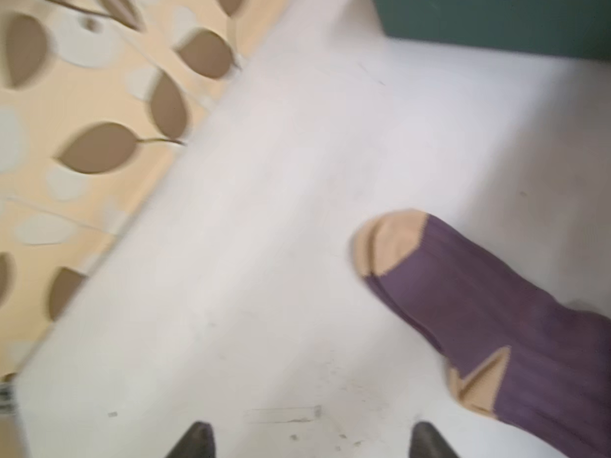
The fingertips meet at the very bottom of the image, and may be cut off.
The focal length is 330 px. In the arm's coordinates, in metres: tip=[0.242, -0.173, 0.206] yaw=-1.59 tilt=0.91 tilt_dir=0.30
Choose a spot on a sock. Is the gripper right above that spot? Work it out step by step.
Sock: pixel (533, 348)
Spot straight below the gripper: (405, 412)
Error right in the image ≈ 0.101 m
Error up in the image ≈ 0.043 m
Image right, in the arm's axes = (cos(yaw), sin(yaw)) = (cos(-1.59), sin(-1.59)) = (-0.019, -1.000)
Image up, in the arm's axes = (-sin(yaw), cos(yaw)) = (1.000, -0.019)
Move = error right × image right + error up × image up = 0.101 × (-0.019, -1.000) + 0.043 × (1.000, -0.019) = (0.041, -0.102) m
Goal = tip + move = (0.242, -0.173) + (0.041, -0.102) = (0.283, -0.275) m
Length of the move = √(0.041² + (-0.102)²) = 0.110 m
Lined up (within 0.02 m)? 0.110 ≥ 0.02, so no
